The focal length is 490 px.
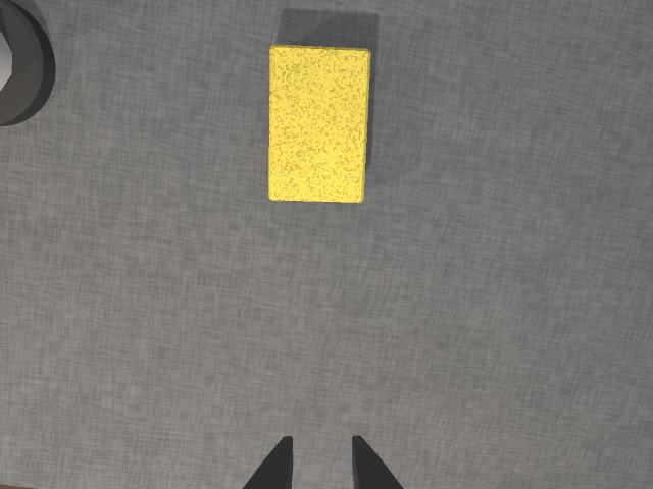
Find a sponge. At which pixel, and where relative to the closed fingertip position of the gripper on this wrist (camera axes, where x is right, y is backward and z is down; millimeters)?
(317, 122), offset (-5, -181, -145)

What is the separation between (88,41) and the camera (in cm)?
35.0

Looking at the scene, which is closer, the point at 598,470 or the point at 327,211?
the point at 327,211

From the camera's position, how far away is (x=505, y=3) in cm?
35.8

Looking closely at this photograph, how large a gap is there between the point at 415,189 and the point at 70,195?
26.3 centimetres

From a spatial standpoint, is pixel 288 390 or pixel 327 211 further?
pixel 288 390

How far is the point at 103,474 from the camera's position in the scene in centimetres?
41.8

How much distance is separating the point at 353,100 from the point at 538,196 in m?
0.171

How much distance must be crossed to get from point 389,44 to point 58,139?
0.832ft

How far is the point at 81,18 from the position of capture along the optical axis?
346mm

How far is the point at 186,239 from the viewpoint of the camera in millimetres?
382

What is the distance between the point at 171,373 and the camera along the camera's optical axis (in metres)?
0.403

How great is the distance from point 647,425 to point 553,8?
362 mm

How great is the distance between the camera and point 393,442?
0.426m

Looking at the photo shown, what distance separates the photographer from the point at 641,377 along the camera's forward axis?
425 millimetres

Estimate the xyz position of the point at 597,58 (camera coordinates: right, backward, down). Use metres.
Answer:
(0.204, -0.369, -0.140)

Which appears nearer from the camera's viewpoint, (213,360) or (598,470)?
(213,360)

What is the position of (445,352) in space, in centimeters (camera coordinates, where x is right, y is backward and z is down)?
(10.0, -41.2, 9.1)
